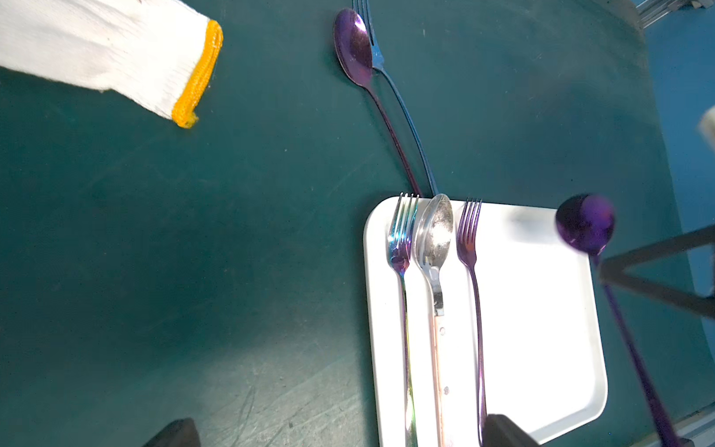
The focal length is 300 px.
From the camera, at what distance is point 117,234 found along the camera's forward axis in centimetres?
16.7

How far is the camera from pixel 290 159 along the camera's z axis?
22.5cm

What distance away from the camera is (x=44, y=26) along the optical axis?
15.8 cm

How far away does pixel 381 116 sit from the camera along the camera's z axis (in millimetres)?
274

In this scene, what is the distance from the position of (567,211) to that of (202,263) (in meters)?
0.310

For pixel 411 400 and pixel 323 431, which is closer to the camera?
pixel 323 431

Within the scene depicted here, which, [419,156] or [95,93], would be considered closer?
[95,93]

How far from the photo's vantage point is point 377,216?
0.241 m

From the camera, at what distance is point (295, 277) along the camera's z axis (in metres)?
0.210

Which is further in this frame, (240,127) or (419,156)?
(419,156)

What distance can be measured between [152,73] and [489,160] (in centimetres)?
30.8

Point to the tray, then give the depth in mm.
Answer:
(540, 333), 317 mm

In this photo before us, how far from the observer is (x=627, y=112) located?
1.669ft

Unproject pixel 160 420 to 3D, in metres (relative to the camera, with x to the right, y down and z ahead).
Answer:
(-0.114, 0.107, 0.158)

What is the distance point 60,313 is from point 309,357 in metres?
0.144

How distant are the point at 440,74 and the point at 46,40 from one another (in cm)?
30.5

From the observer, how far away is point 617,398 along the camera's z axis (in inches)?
14.28

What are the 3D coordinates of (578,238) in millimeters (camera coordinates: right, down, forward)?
(196, 14, 275)
